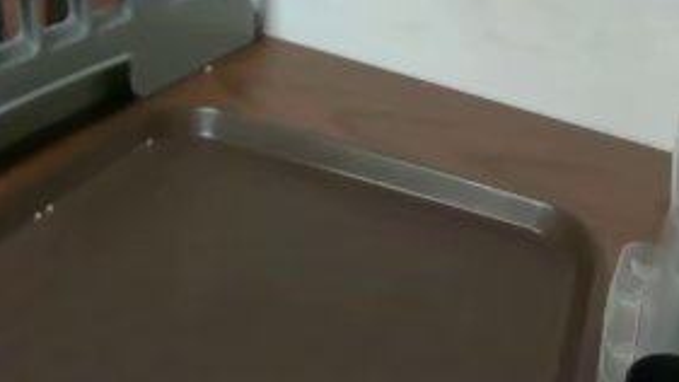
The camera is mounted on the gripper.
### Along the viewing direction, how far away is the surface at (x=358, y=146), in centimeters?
It's roughly 53.2 cm from the lens.

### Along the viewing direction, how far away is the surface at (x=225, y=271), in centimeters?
It's roughly 40.0 cm from the lens.

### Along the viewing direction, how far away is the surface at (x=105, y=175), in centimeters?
It's roughly 46.5 cm from the lens.

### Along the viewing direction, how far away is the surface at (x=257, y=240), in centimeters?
It's roughly 42.5 cm from the lens.

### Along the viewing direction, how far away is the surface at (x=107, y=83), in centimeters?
It's roughly 52.5 cm from the lens.

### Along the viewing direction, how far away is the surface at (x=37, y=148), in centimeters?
It's roughly 48.2 cm from the lens.

